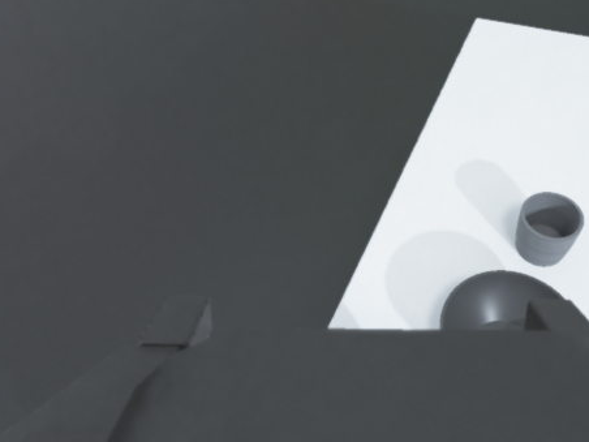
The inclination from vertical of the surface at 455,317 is 34°.
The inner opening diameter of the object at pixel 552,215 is 46 mm.
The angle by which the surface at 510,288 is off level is 58°.
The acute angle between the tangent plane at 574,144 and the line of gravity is 90°.
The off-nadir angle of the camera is 36°.
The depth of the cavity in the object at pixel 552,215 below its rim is 44 mm.
